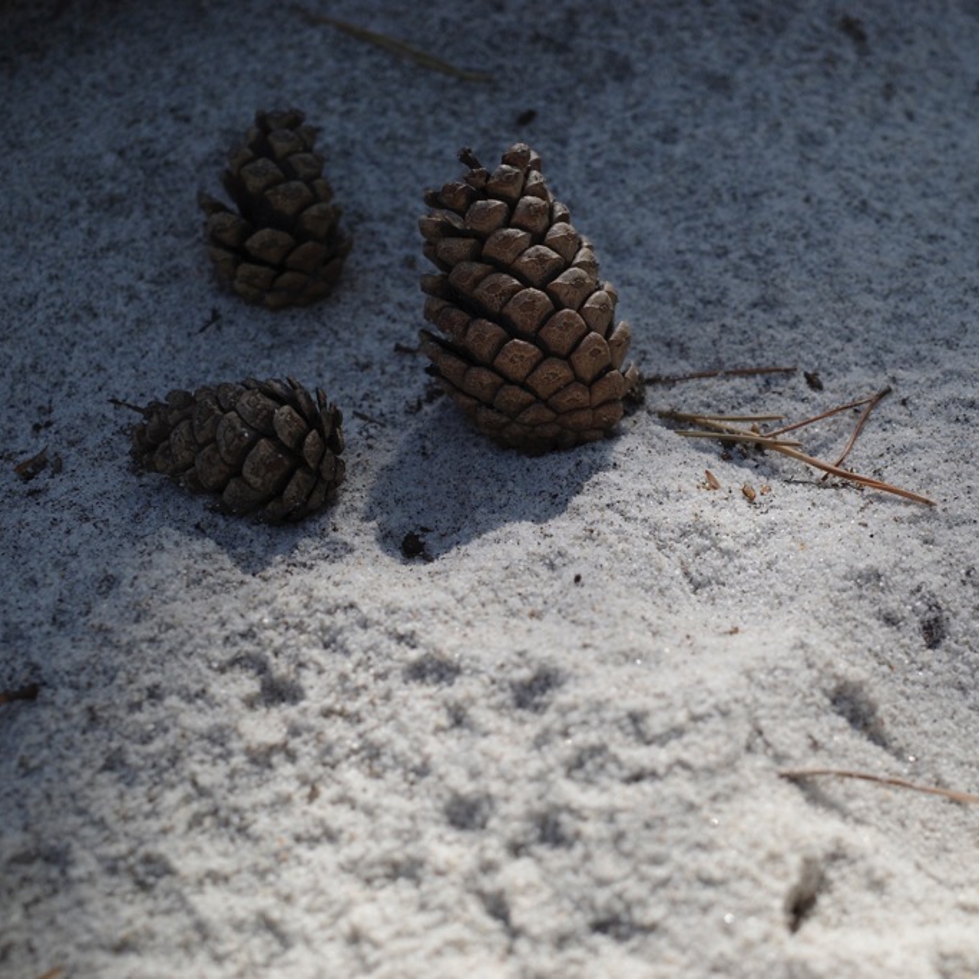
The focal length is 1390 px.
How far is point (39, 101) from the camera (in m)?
0.323
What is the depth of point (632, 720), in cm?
22.0
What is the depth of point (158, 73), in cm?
32.9
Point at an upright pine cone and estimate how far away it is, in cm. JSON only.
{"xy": [521, 310], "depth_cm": 25.0}
